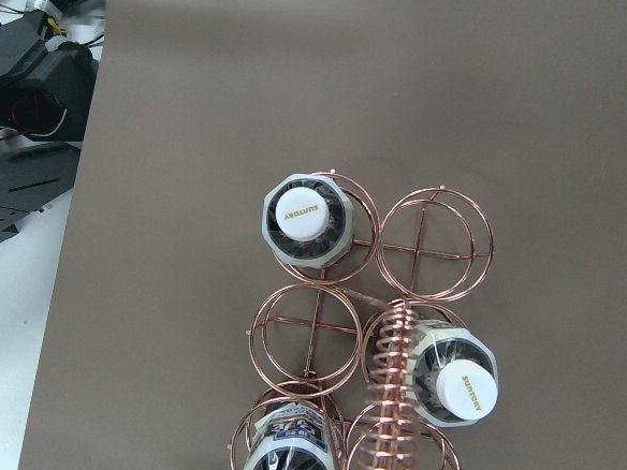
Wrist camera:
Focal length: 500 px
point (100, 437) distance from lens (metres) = 0.496
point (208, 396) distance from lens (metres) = 0.493
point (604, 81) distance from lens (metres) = 0.492
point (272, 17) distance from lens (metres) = 0.522
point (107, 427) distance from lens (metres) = 0.497
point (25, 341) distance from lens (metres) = 0.609
